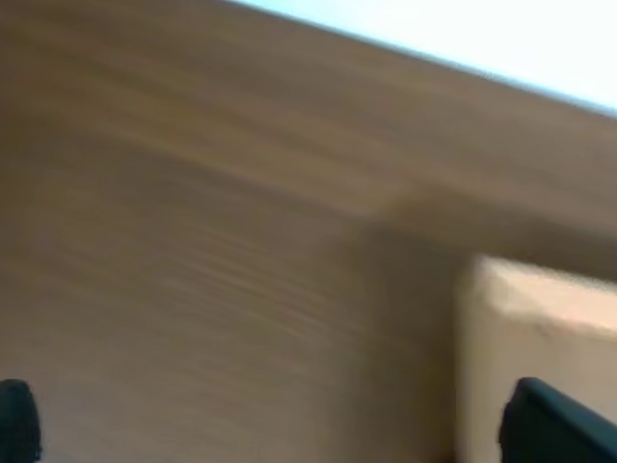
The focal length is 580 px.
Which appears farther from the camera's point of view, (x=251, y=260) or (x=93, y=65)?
(x=93, y=65)

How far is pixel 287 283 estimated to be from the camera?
443 millimetres

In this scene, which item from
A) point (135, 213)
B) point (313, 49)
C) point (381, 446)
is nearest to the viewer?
point (381, 446)

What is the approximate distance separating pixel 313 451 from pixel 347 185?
0.199 m

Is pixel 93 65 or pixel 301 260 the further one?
pixel 93 65

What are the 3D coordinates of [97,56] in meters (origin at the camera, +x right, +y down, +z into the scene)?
(-0.181, -0.150, 0.480)

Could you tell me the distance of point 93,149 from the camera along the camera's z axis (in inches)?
18.19

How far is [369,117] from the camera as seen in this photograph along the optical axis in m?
0.475

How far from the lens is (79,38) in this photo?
1.588 ft

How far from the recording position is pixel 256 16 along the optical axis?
49.3cm

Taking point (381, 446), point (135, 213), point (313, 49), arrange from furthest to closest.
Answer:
point (313, 49)
point (135, 213)
point (381, 446)

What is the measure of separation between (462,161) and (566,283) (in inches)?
5.26

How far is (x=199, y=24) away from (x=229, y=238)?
0.192m

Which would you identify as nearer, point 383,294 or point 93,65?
point 383,294

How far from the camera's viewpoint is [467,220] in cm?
45.9

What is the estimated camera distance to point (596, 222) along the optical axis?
1.518 ft

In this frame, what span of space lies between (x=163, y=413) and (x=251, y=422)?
63 millimetres

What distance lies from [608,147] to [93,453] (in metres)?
0.460

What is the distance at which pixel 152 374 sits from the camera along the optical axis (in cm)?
42.5

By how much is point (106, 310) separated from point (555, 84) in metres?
0.397

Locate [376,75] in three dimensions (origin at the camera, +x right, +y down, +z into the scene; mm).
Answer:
(56, -130, 484)

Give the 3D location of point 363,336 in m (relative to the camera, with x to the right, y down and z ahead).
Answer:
(0.040, 0.078, 0.437)

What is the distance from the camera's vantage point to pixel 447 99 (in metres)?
0.481
